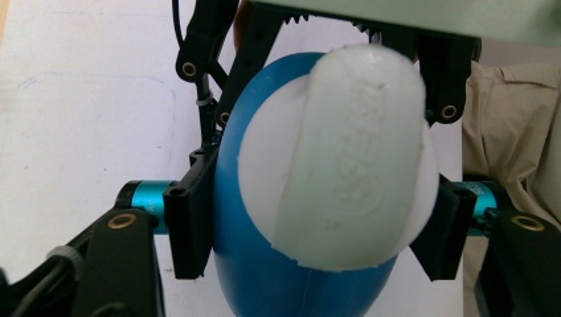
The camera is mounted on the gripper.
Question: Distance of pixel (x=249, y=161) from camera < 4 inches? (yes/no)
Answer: Yes.

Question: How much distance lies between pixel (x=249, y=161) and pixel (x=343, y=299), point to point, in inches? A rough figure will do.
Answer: 2

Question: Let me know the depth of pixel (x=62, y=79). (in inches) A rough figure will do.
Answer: 12

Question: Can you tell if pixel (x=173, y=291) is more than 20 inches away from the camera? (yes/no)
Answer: No.

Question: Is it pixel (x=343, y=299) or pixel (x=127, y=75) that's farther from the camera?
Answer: pixel (x=127, y=75)

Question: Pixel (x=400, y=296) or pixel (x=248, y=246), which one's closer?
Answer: pixel (x=248, y=246)

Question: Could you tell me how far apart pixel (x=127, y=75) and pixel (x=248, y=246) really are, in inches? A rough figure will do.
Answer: 12

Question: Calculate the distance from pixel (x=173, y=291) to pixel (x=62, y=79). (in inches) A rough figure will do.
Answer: 10

